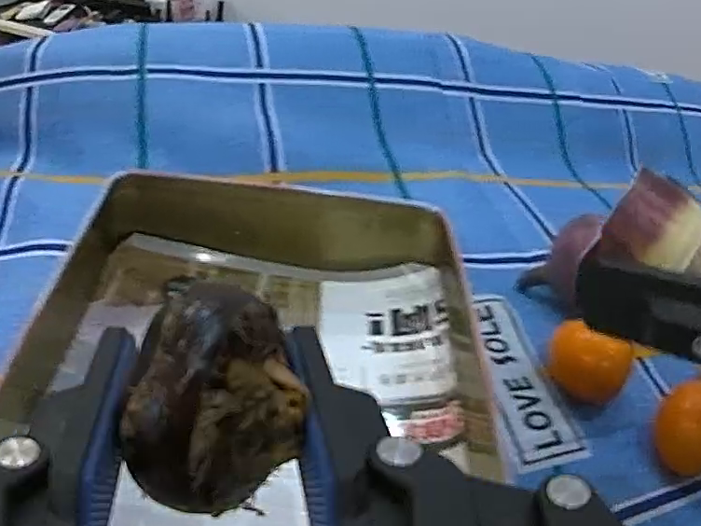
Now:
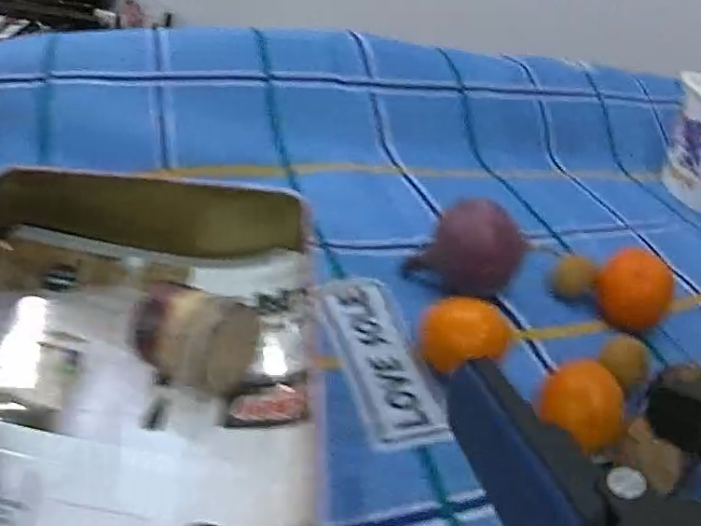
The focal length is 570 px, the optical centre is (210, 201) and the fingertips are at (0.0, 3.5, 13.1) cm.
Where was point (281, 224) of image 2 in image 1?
[415, 237]
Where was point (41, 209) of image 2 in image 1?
[159, 216]
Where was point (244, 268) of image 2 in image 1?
[375, 282]
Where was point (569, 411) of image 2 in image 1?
[688, 431]
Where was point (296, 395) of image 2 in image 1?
[447, 418]
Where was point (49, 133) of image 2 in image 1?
[147, 132]
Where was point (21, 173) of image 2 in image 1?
[139, 177]
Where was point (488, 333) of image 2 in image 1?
[616, 351]
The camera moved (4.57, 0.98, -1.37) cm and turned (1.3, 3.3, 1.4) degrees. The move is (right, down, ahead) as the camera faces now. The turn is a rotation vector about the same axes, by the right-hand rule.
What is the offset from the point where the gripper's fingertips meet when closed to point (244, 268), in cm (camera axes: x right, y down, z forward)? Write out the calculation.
In image 1: (375, 282)
Lens distortion: small
Without the rotation = (375, 282) rotated by (-1.3, -3.3, -1.4) degrees = (343, 290)
Parallax in x = 343 - 244 = 99 px
Pixels from centre = 343 - 210 = 133 px
Depth = (focal length * move right - pixels from centre * move ahead) / parallax = (570 * 4.57 - 133 * (-1.37)) / 99 = (2604.9 - (-182.21)) / 99 = 2787.11 / 99 = 28.2 cm
Right of the camera = (x - centre x) * depth / focal length = (244 - 210) * 28.2 / 570 = 1.7 cm
Down from the camera = (y - centre y) * depth / focal length = (268 - 201) * 28.2 / 570 = 3.3 cm
From the fingertips = (right, down, depth) - fingertips = (1.7, 3.3, 28.2) - (0.0, 3.5, 13.1) = (1.7, -0.2, 15.1) cm
Is that point where the fingertips would close? no
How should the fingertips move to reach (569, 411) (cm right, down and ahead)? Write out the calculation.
In image 1: (688, 431)
Lens distortion: too large to triangulate
Estimated depth ≈ 17.0 cm
Right of the camera ≈ 13.3 cm
Down from the camera ≈ 7.8 cm
From the fingertips = (right, down, depth) - fingertips = (13.3, 7.8, 17.0) - (0.0, 3.5, 13.1) = (13.3, 4.3, 3.9) cm
Is that point where the fingertips would close? no
